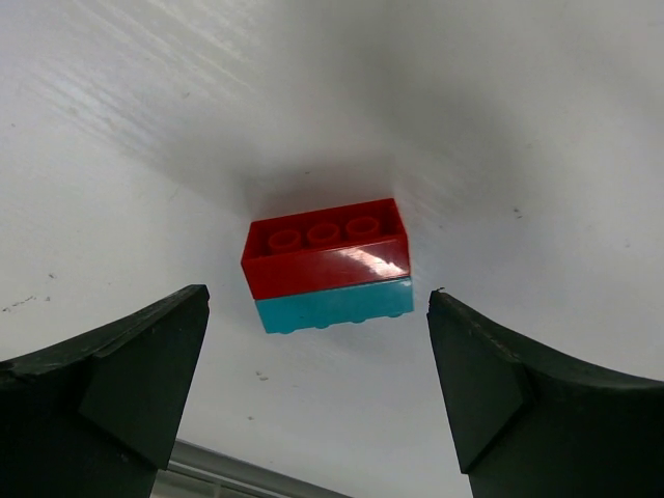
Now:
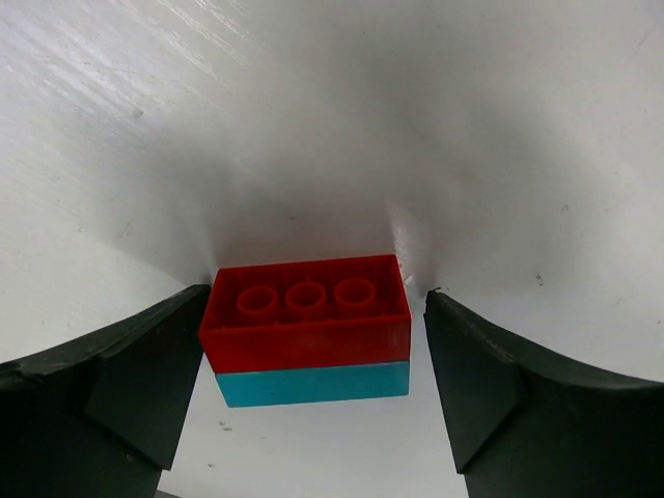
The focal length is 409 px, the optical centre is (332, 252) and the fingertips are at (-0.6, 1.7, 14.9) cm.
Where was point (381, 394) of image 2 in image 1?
[392, 311]
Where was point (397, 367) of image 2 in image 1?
[403, 284]
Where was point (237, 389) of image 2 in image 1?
[273, 314]
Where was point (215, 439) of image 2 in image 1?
[253, 390]
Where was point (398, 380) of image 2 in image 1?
[405, 296]
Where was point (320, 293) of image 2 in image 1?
[335, 229]
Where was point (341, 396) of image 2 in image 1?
[357, 314]
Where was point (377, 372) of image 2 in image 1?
[386, 290]
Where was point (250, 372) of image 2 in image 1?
[283, 297]
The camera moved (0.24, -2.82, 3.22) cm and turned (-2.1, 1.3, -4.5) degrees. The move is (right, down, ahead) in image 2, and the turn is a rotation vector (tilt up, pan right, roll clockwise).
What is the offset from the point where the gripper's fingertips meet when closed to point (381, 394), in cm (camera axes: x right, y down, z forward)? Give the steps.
In image 1: (392, 311)
Lens distortion: small
Without the rotation = (392, 311) rotated by (2.1, -1.3, 4.5) degrees = (378, 300)
Parallax in y = 300 - 394 = -94 px
Pixels from centre = 300 - 252 = 48 px
Depth = (focal length * move down - pixels from centre * move ahead) / parallax = (409 * (-2.82) - 48 * 3.22) / (-94) = (-1153.38 - 154.56) / (-94) = -1307.94 / (-94) = 13.9 cm
Right of the camera = (x - centre x) * depth / focal length = (381 - 332) * 13.9 / 409 = 1.7 cm
Down from the camera = (y - centre y) * depth / focal length = (394 - 252) * 13.9 / 409 = 4.8 cm
From the fingertips = (right, down, depth) - fingertips = (1.7, 4.8, 13.9) - (-0.6, 1.7, 14.9) = (2.3, 3.1, -1.0) cm
Is that point where the fingertips would close? maybe
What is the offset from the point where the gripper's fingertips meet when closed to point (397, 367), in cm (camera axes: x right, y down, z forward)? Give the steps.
In image 1: (403, 284)
Lens distortion: small
Without the rotation = (403, 284) rotated by (2.1, -1.3, 4.5) degrees = (391, 274)
Parallax in y = 274 - 367 = -93 px
Pixels from centre = 274 - 252 = 22 px
Depth = (focal length * move down - pixels from centre * move ahead) / parallax = (409 * (-2.82) - 22 * 3.22) / (-93) = (-1153.38 - 70.84) / (-93) = -1224.22 / (-93) = 13.2 cm
Right of the camera = (x - centre x) * depth / focal length = (397 - 332) * 13.2 / 409 = 2.1 cm
Down from the camera = (y - centre y) * depth / focal length = (367 - 252) * 13.2 / 409 = 3.7 cm
From the fingertips = (right, down, depth) - fingertips = (2.1, 3.7, 13.2) - (-0.6, 1.7, 14.9) = (2.7, 2.0, -1.7) cm
Is that point where the fingertips would close? maybe
